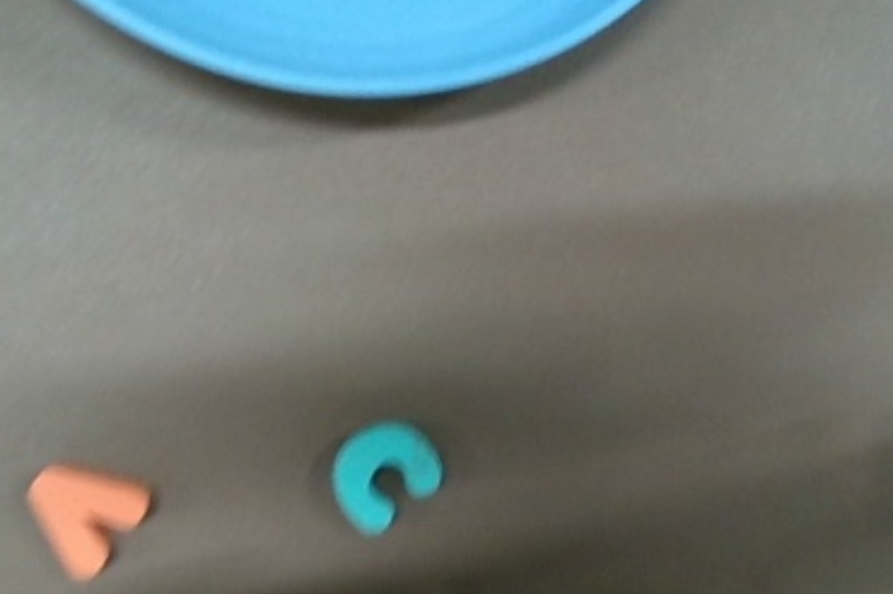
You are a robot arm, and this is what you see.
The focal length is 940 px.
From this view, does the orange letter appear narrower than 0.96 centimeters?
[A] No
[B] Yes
A
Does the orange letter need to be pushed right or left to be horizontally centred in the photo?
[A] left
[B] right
B
